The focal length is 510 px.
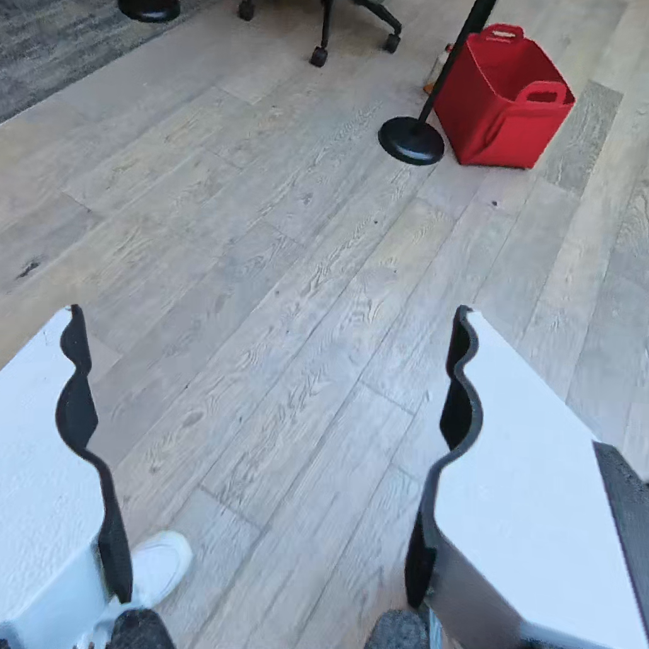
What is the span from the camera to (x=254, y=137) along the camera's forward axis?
1750mm

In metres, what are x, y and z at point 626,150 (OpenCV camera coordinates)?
(1.214, -0.707, 2.278)

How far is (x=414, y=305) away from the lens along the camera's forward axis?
1.508 metres

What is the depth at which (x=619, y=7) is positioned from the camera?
124.21 inches

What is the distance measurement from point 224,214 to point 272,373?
1.813ft

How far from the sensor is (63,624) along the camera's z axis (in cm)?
6.1

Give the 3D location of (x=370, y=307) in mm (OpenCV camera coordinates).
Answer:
(116, -47, 1461)

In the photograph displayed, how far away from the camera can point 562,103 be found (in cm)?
181.7

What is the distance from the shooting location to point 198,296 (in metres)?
1.327

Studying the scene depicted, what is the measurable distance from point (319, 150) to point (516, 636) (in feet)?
6.063

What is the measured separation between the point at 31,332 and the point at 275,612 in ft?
2.728

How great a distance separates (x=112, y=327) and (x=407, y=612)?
49.85 inches

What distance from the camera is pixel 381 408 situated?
1.283m

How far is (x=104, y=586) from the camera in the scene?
0.222 ft

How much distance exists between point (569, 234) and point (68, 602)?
2038mm

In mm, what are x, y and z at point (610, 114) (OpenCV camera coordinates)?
(1222, -913, 2425)

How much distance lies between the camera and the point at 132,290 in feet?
4.207
